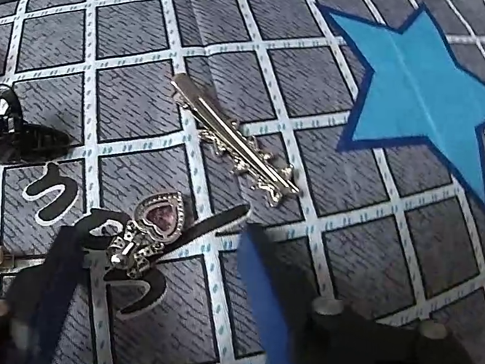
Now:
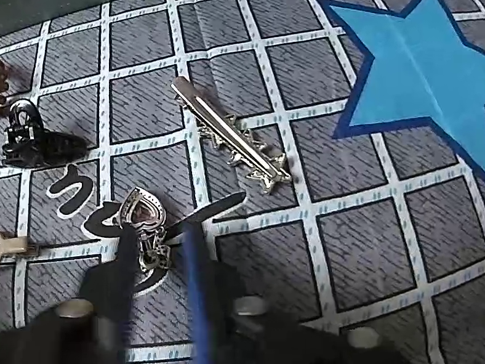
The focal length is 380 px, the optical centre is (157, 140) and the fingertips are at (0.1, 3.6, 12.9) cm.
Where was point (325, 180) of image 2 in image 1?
[330, 195]
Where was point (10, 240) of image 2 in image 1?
out of view
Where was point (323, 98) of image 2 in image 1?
[326, 109]
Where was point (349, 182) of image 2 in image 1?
[353, 198]
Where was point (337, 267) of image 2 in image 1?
[342, 285]
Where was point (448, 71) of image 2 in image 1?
[443, 92]
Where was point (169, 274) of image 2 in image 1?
[168, 292]
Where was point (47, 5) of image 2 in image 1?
out of view
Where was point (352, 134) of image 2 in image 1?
[355, 148]
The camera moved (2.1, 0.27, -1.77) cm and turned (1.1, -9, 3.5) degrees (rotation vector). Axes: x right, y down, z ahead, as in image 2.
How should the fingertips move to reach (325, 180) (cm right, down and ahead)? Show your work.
Same point in image 1: (330, 195)
Lens distortion: noticeable, but triangulation still works here
With the camera's turn undone = (330, 195) rotated by (-1.1, 9, -3.5) degrees = (413, 194)
Shift in x = 413 − 325 = 88 px
Pixels from centre = 413 − 157 = 256 px
Depth = (focal length × move right − pixels from centre × move ahead) ÷ shift = (380 × 2.1 − 256 × (-1.77)) ÷ 88 = (798 − (-453.12)) ÷ 88 = 1251.12 ÷ 88 = 14.2 cm
Right of the camera ≈ 6.8 cm
Down from the camera ≈ 1.6 cm
From the fingertips = (right, down, depth) − fingertips = (6.8, 1.6, 14.2) − (0.1, 3.6, 12.9) = (6.7, -2.0, 1.3) cm
Would closing now pinch that exact spot? no
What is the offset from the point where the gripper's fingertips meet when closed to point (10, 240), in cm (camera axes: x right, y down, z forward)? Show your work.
Same point in image 1: out of view, so can't triangulate
Depth ≈ 14.5 cm
Right of the camera ≈ -6.1 cm
Down from the camera ≈ 4.1 cm
From the fingertips = (right, down, depth) − fingertips = (-6.1, 4.1, 14.5) − (0.1, 3.6, 12.9) = (-6.2, 0.5, 1.6) cm
Would closing now pinch that exact spot? no
